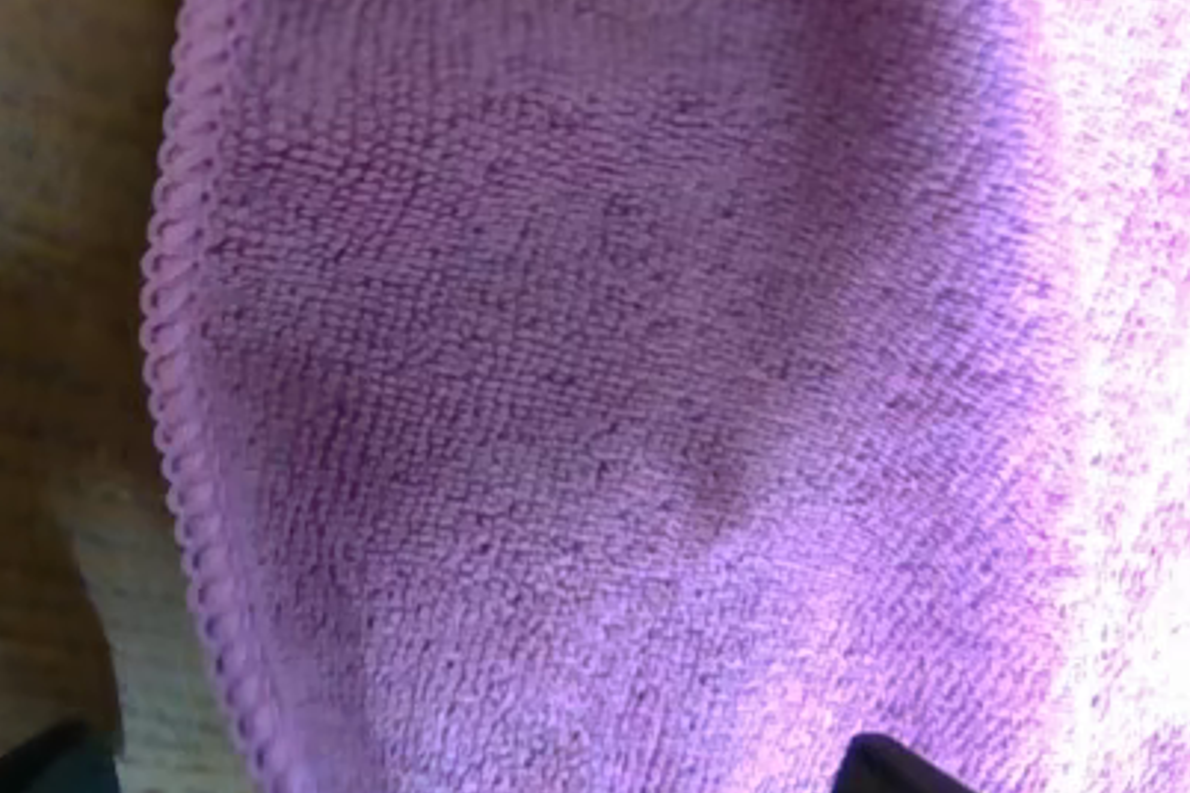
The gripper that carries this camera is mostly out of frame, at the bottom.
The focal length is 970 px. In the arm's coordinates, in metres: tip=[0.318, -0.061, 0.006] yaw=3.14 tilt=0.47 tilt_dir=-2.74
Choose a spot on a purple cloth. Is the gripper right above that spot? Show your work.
Purple cloth: pixel (777, 300)
Going straight down, the gripper lands at: (407, 709)
Gap right in the image ≈ 0.047 m
Gap up in the image ≈ 0.043 m
Image right, in the arm's axes = (cos(yaw), sin(yaw)) = (cos(3.14), sin(3.14)) = (-1.000, 0.002)
Image up, in the arm's axes = (-sin(yaw), cos(yaw)) = (-0.002, -1.000)
Move = gap right × image right + gap up × image up = 0.047 × (-1.000, 0.002) + 0.043 × (-0.002, -1.000) = (-0.047, -0.043) m
Target = tip + move = (0.318, -0.061) + (-0.047, -0.043) = (0.271, -0.104) m
Length of the move = √((-0.047)² + (-0.043)²) = 0.064 m
Lined up (within 0.02 m)? 0.064 ≥ 0.02, so no
